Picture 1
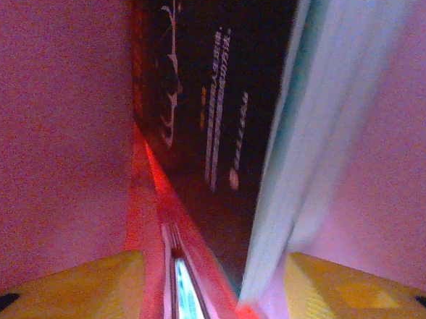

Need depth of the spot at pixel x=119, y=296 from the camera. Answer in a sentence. From the viewpoint of this photo, the spot at pixel x=119, y=296 is 70 mm away.
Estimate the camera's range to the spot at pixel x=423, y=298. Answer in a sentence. The camera is separated from the spot at pixel x=423, y=298 by 63 mm.
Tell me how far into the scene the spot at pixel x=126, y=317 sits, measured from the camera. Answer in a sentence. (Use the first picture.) Along the camera's viewing axis, the spot at pixel x=126, y=317 is 76 mm out.
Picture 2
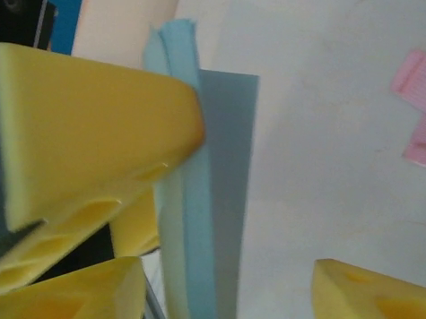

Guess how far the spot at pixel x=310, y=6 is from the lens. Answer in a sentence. The camera is separated from the spot at pixel x=310, y=6 by 282 mm.
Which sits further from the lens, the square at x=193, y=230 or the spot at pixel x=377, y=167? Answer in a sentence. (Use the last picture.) When the spot at pixel x=377, y=167 and the square at x=193, y=230 are compared by camera distance, the farther is the spot at pixel x=377, y=167.
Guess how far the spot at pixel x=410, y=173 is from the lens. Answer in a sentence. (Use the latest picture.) From the look of it, the spot at pixel x=410, y=173 is 192 mm from the camera.
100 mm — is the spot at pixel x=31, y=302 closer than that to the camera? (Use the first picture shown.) Yes.
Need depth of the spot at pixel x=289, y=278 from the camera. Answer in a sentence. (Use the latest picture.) The spot at pixel x=289, y=278 has a depth from the camera of 263 mm.
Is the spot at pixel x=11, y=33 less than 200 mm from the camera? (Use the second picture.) Yes.
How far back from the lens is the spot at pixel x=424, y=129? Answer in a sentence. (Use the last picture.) The range from the camera to the spot at pixel x=424, y=129 is 187 mm.
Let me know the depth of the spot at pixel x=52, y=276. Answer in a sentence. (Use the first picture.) The spot at pixel x=52, y=276 has a depth from the camera of 71 mm.
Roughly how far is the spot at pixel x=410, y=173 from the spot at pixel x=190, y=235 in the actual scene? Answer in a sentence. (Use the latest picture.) The actual distance between the spot at pixel x=410, y=173 and the spot at pixel x=190, y=235 is close to 163 mm.
